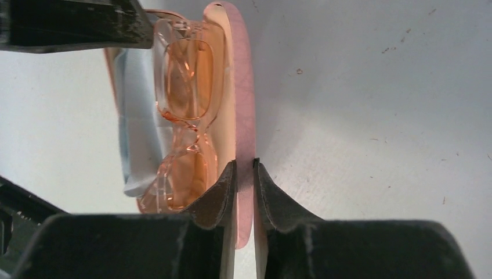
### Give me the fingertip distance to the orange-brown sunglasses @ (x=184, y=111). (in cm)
5.9

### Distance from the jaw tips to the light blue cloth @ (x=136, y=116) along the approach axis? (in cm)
3.2

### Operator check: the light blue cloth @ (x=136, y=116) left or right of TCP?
left

